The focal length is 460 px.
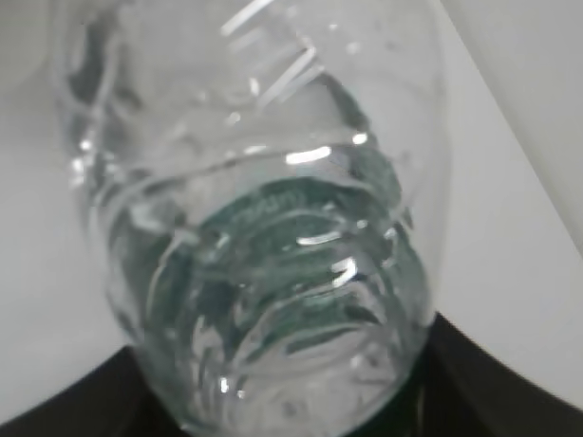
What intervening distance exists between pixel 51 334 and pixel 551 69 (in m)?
0.396

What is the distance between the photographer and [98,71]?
0.254 meters

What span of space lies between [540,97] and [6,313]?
1.322ft

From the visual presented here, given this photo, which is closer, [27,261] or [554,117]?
[27,261]

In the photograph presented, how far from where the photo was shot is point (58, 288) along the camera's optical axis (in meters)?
0.225

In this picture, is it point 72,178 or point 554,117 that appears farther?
point 554,117

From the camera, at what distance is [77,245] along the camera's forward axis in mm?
237

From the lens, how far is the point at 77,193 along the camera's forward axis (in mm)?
233

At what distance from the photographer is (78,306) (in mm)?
227

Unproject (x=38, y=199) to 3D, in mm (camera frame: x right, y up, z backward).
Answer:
(-125, 9, -233)

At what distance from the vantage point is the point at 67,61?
248 millimetres

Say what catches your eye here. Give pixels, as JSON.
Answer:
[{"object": "ribbed mineral water", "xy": [267, 241]}]

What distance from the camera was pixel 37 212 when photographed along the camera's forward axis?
0.231 metres

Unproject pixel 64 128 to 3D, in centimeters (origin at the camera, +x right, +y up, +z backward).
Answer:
(-11.5, 4.6, -23.8)

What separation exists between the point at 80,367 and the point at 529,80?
0.388 m

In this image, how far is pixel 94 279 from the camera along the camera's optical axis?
0.772ft

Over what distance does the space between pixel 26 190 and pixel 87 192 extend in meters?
0.029
